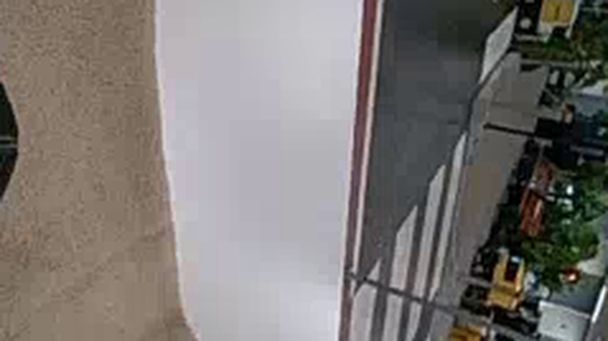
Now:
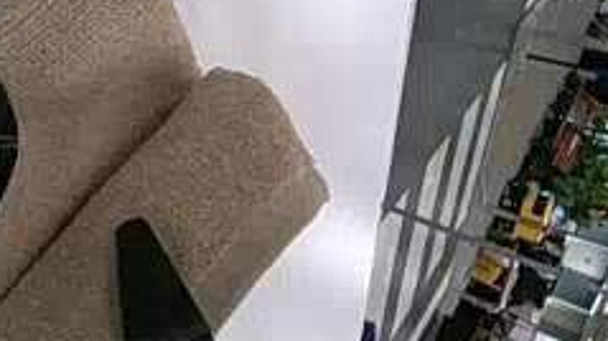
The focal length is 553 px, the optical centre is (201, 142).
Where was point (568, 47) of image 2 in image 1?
[523, 116]
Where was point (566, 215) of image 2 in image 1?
[537, 280]
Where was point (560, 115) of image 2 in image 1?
[523, 182]
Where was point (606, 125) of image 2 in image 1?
[567, 191]
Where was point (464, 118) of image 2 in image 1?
[430, 187]
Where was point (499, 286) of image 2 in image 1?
out of view
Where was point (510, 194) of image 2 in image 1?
[481, 261]
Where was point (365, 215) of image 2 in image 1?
[324, 290]
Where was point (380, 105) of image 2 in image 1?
[331, 184]
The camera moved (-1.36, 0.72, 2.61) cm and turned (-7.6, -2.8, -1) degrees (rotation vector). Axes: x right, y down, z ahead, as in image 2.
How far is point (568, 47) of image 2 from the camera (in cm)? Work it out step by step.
Same point in image 1: (523, 116)
Lens distortion: small
Without the rotation = (523, 116) rotated by (7.6, 2.8, 1) degrees = (567, 46)
Shift in x = 567 - 568 = -1 px, too small to triangulate
Estimated depth ≈ 729.0 cm
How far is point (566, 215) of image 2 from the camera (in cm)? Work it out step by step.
Same point in image 1: (537, 280)
Lens distortion: small
Without the rotation = (537, 280) rotated by (7.6, 2.8, 1) degrees = (564, 213)
Shift in x = 564 - 566 = -2 px, too small to triangulate
Estimated depth ≈ 909.5 cm
